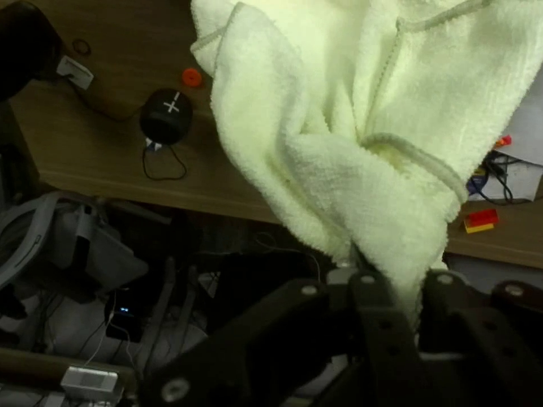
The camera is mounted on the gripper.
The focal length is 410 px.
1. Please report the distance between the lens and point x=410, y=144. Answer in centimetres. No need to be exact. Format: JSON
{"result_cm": 15}
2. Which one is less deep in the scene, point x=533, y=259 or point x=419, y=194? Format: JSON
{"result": "point x=419, y=194"}
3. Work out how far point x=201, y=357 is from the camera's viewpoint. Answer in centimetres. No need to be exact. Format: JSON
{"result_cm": 9}
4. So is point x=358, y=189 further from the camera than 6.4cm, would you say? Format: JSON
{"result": true}
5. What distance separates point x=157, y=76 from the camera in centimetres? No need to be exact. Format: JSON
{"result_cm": 87}
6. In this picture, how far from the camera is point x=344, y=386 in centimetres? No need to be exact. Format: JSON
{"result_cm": 9}
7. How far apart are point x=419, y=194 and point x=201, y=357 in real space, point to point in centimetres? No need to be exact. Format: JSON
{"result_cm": 9}
